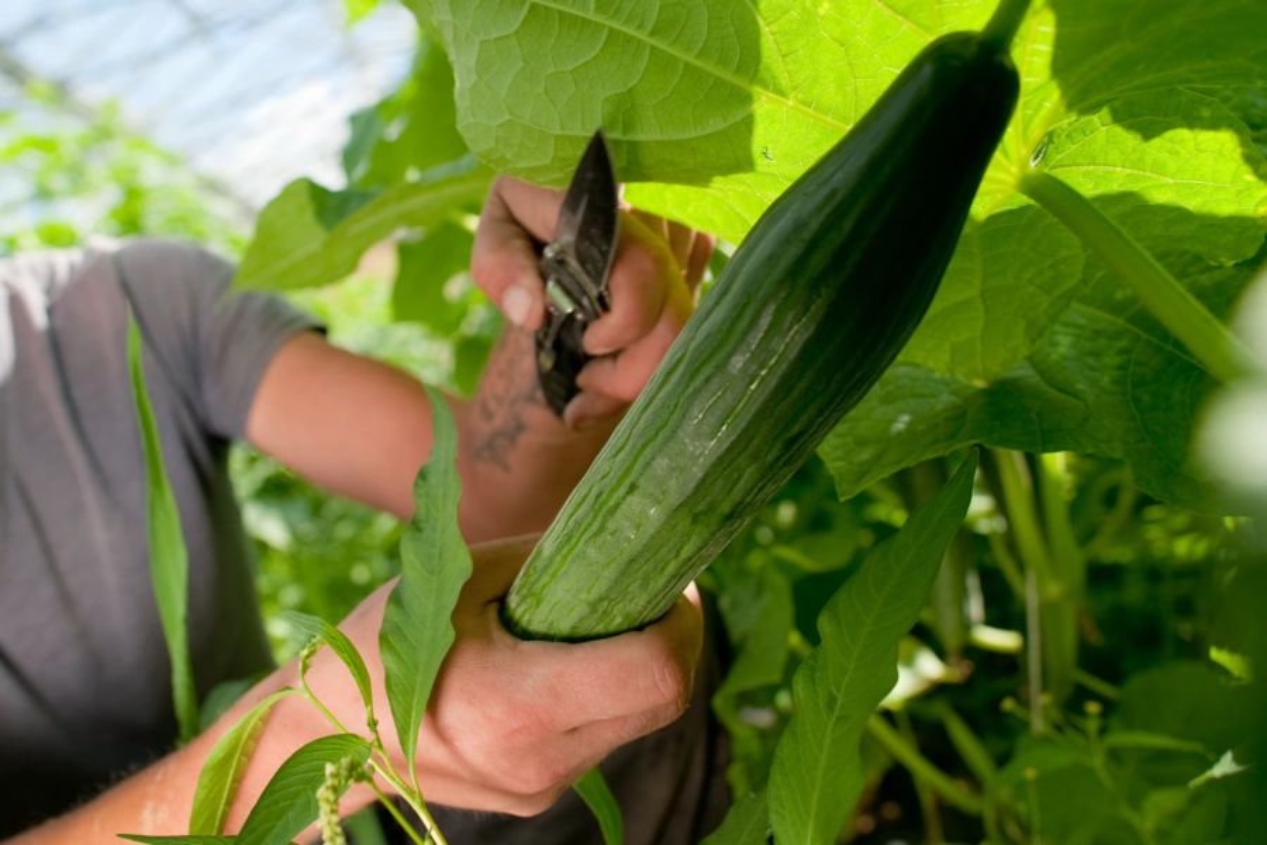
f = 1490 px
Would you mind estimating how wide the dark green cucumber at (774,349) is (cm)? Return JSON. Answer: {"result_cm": 5.7}
